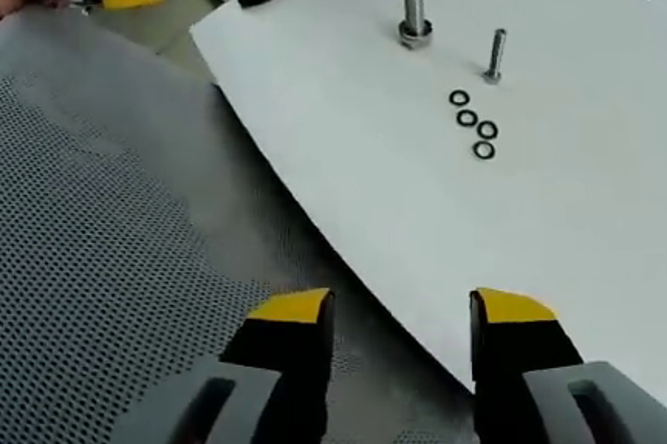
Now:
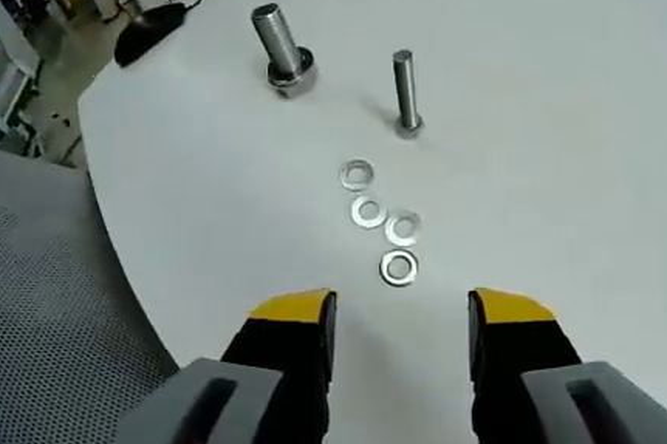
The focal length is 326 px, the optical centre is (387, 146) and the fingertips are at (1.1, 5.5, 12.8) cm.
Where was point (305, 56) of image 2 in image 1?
[426, 25]
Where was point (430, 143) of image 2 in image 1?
[505, 88]
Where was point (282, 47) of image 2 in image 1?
[416, 15]
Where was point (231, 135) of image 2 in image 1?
[366, 66]
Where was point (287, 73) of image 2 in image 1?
[414, 32]
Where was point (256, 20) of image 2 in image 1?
out of view
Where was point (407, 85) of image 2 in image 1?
[498, 51]
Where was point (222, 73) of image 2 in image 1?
[350, 26]
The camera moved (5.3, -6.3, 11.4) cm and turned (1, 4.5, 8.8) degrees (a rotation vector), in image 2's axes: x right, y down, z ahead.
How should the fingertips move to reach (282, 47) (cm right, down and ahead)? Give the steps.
Match in image 1: (416, 15)
Lens distortion: too large to triangulate
Depth: about 19.3 cm
Right of the camera: about -6.7 cm
Down from the camera: about -6.3 cm
From the fingertips = (right, down, depth) - fingertips = (-6.7, -6.3, 19.3) - (1.1, 5.5, 12.8) = (-7.8, -11.8, 6.5) cm
Between the fingers? no
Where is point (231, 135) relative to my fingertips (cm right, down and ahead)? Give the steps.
Match in image 1: (366, 66)
Lens distortion: too large to triangulate
Depth: about 21.6 cm
Right of the camera: about -11.3 cm
Down from the camera: about -0.8 cm
From the fingertips = (right, down, depth) - fingertips = (-11.3, -0.8, 21.6) - (1.1, 5.5, 12.8) = (-12.4, -6.3, 8.8) cm
Between the fingers? no
